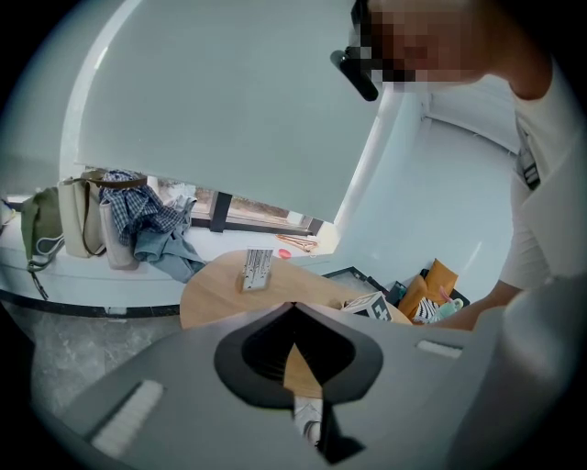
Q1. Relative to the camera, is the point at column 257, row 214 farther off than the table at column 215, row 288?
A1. yes

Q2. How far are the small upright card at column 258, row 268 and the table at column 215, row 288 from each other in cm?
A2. 13.6 cm

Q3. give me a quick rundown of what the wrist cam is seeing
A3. A light wooden table with a few small items on it sits in a bright room, with the gripper in the foreground. Bags and clothes are piled on a ledge at the left under a big pale panel. A person in a white top is leaning in from the right.

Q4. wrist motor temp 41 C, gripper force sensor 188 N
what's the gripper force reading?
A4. 188 N

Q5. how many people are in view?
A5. There is one person in view.

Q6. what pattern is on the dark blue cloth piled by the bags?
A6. Checked / plaid

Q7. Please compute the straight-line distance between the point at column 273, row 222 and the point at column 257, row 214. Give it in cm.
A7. 15.6 cm

